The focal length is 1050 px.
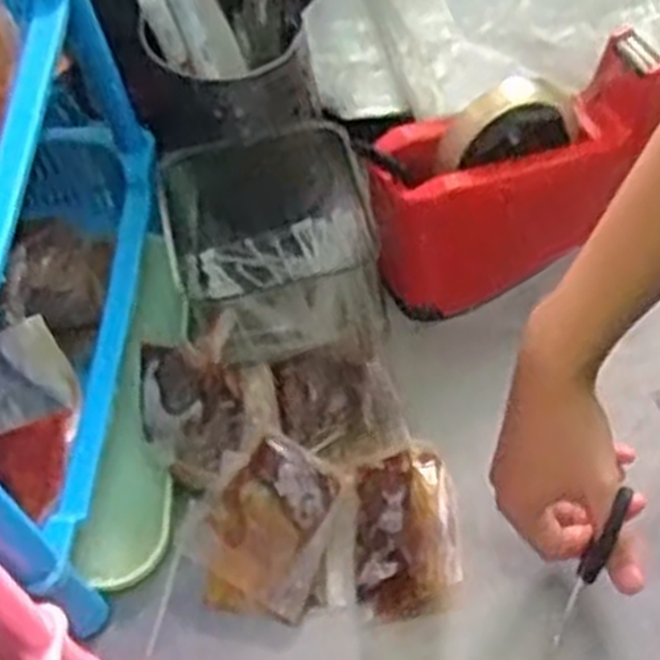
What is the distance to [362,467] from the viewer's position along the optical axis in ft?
1.988

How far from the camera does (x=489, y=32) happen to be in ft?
2.413

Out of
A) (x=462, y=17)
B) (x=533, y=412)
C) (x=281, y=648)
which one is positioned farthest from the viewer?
(x=462, y=17)

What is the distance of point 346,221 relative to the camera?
0.720 m

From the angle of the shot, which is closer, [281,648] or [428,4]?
[281,648]

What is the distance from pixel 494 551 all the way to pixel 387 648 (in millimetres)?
83

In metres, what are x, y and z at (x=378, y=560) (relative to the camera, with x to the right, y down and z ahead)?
(0.025, 0.124, 0.563)

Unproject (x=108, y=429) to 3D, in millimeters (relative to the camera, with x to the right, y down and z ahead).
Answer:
(-121, 58, 615)

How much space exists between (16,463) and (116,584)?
3.61 inches

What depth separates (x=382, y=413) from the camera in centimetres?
62.4

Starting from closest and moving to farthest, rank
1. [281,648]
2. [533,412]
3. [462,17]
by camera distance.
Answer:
[533,412] < [281,648] < [462,17]

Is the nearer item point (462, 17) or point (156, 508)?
point (156, 508)

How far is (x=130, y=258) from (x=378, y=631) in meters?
0.270

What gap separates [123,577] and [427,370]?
226 mm

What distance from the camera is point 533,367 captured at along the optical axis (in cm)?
49.6

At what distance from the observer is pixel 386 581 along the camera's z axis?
55.7 centimetres

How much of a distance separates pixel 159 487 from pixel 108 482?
1.07 inches

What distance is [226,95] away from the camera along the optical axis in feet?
2.128

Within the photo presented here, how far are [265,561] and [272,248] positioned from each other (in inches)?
9.11

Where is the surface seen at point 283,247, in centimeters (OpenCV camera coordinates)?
(-2.8, -5.2, 72.4)

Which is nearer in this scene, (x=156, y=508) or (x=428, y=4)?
(x=156, y=508)

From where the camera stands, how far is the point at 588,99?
650 millimetres

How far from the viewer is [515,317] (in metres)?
0.686
